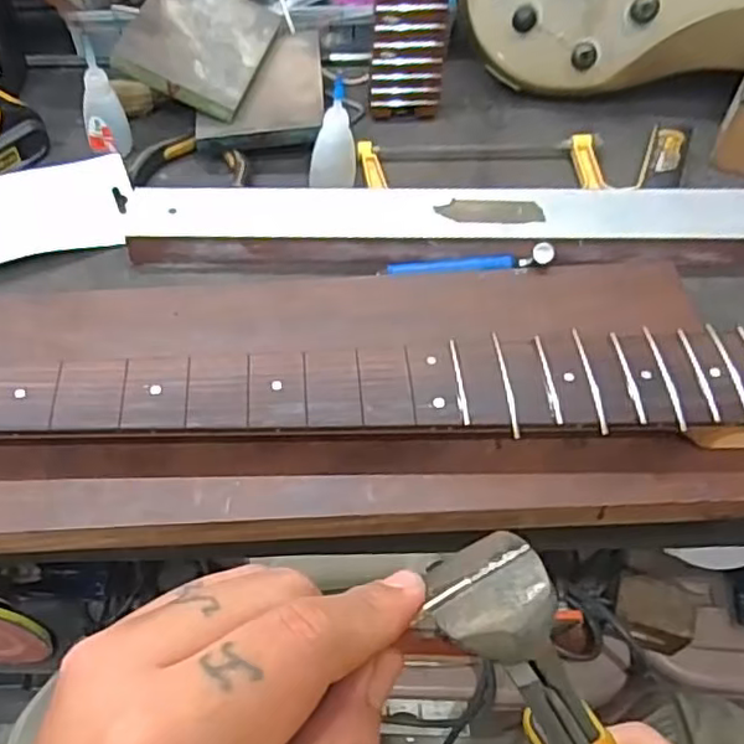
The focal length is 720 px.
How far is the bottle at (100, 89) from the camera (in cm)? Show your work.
Edges: (82, 32), (108, 153)
Physical span ≈ 9.3 cm
Span in pixels = √((108 - 82)² + (153 - 32)²) = 124 px
Distance = focal length × physical span / span in pixels = 720 × 9.3 / 124 = 54.0 cm
